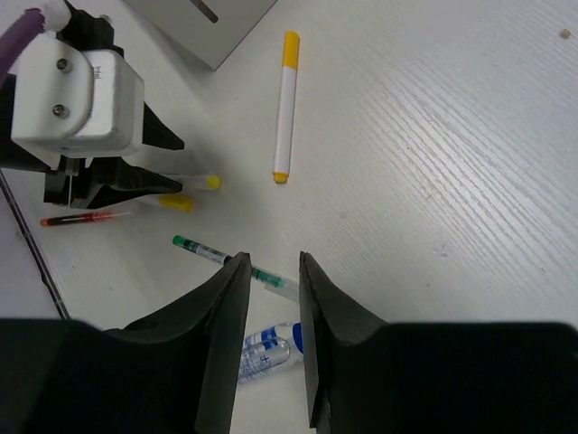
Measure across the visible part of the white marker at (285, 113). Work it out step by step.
Physical size ≈ 12.4 cm
Edge pixels: (280, 183), (293, 31)
Size in pixels = √((293 - 280)² + (183 - 31)²) = 153 px
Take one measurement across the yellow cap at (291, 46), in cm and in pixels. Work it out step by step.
Physical size ≈ 2.8 cm
Edge pixels: (290, 66), (292, 31)
Size in pixels = √((292 - 290)² + (66 - 31)²) = 35 px
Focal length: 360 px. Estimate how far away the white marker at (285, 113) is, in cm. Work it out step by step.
Distance = focal length · physical size / size in pixels = 360 · 12.4 / 153 = 29.2 cm
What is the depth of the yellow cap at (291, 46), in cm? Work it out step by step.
Distance = focal length · physical size / size in pixels = 360 · 2.8 / 35 = 28.8 cm
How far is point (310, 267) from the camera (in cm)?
12.5
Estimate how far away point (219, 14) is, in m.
0.276
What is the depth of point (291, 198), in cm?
28.4
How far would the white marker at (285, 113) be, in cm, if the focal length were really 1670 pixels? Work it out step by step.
Distance = focal length · physical size / size in pixels = 1670 · 12.4 / 153 = 135.3 cm
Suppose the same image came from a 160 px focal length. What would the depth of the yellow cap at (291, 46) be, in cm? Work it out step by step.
Distance = focal length · physical size / size in pixels = 160 · 2.8 / 35 = 12.8 cm
